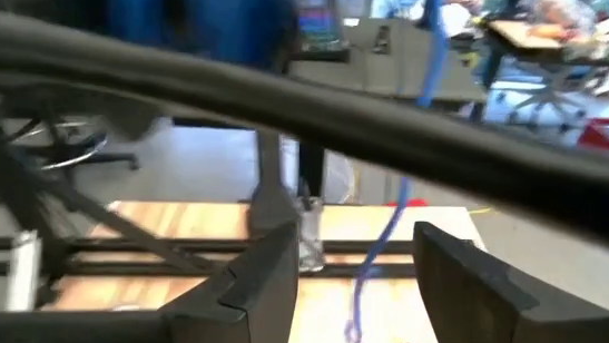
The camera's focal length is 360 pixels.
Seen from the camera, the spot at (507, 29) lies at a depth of 1.87 metres.
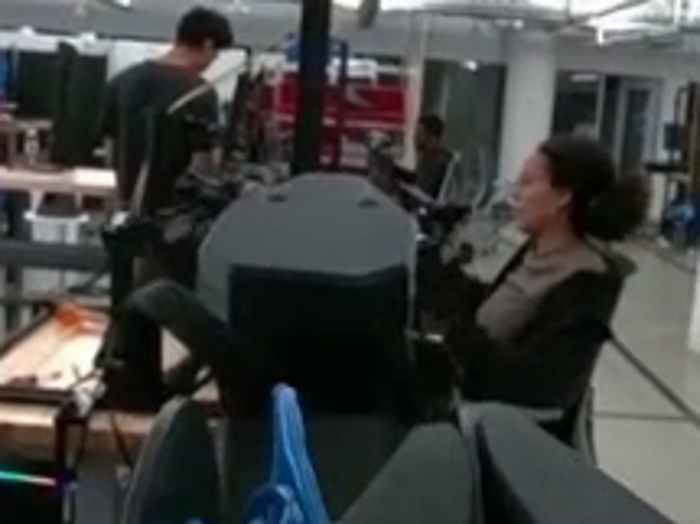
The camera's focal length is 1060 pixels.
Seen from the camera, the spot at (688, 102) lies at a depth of 5.60 metres.
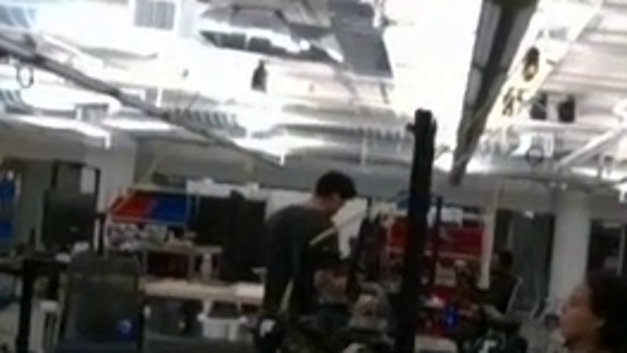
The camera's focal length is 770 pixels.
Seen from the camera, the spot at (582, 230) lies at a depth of 5.17 metres.
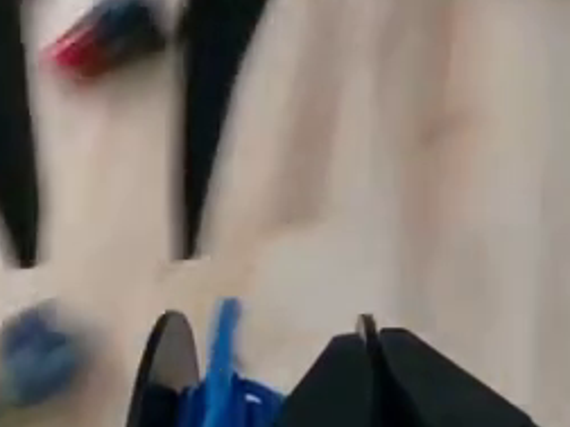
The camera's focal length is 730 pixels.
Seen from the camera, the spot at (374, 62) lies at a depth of 0.64 metres.
